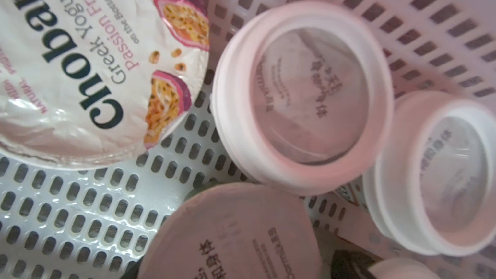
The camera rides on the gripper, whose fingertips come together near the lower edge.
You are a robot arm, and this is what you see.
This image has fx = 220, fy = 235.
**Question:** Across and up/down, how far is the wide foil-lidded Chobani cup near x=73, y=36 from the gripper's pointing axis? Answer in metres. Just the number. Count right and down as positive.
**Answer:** [-0.07, -0.08]

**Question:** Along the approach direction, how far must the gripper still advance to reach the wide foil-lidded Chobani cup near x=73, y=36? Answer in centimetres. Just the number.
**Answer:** 3

